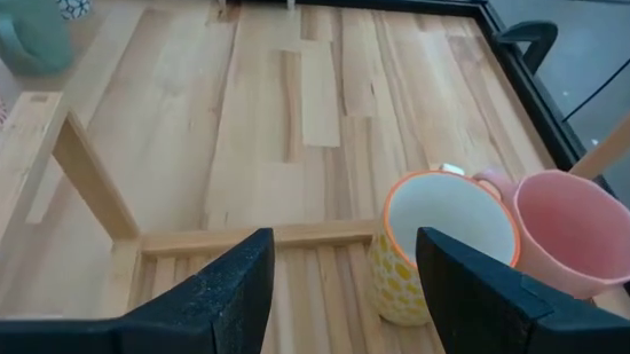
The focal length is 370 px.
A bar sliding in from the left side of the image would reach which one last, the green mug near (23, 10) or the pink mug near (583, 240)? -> the pink mug
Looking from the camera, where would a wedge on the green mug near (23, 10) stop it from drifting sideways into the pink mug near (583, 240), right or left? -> right
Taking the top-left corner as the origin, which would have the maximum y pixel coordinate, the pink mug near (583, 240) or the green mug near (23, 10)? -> the pink mug
